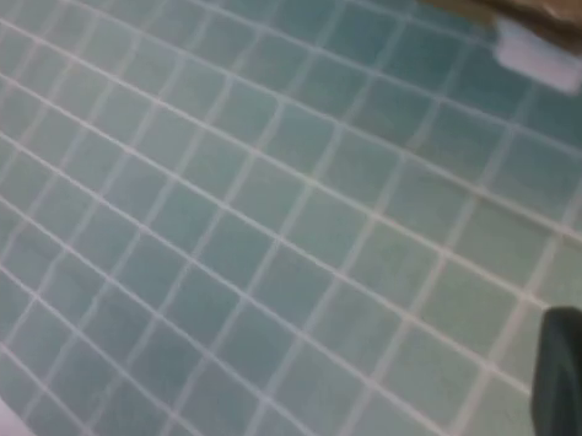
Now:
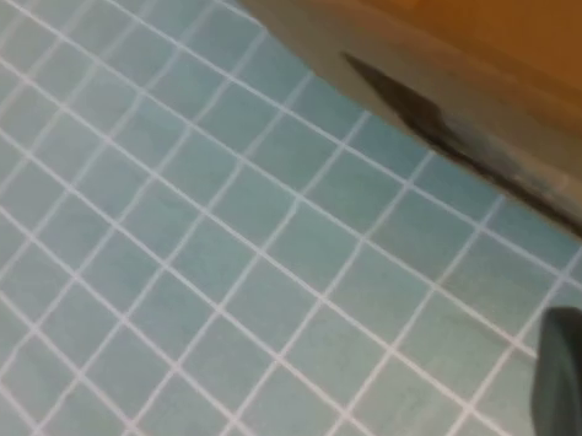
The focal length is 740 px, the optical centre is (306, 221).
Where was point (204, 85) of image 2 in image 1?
[195, 20]
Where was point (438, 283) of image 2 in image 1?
[410, 151]
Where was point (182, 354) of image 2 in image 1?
[195, 247]
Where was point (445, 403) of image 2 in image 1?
[424, 252]
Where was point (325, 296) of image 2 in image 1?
[315, 180]
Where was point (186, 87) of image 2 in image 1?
[179, 25]
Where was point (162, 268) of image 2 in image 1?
[173, 179]
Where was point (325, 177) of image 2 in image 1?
[308, 80]
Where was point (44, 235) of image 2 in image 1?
[68, 169]
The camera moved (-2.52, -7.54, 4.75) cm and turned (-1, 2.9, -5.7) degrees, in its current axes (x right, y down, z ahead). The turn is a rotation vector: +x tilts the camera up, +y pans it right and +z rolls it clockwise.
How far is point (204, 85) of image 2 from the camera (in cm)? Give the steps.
Same point in image 1: (195, 20)
Lens distortion: small
Corrected for the turn = (195, 20) rotated by (1, -2.9, 5.7) degrees = (177, -8)
Disparity in y = -8 - 85 = -93 px
Pixels from centre = -8 - 221 = -229 px
Depth = (focal length · move down - pixels from centre · move ahead) / disparity = (740 · (-7.54) - (-229) · 4.75) / (-93) = (-5579.6 - (-1087.75)) / (-93) = -4491.85 / (-93) = 48.3 cm
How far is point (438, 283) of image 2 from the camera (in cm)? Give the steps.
Same point in image 1: (410, 151)
Lens distortion: small
Corrected for the turn = (410, 151) rotated by (1, -2.9, 5.7) degrees = (379, 147)
Disparity in y = 147 - 283 = -136 px
Pixels from centre = 147 - 221 = -74 px
Depth = (focal length · move down - pixels from centre · move ahead) / disparity = (740 · (-7.54) - (-74) · 4.75) / (-136) = (-5579.6 - (-351.5)) / (-136) = -5228.1 / (-136) = 38.4 cm
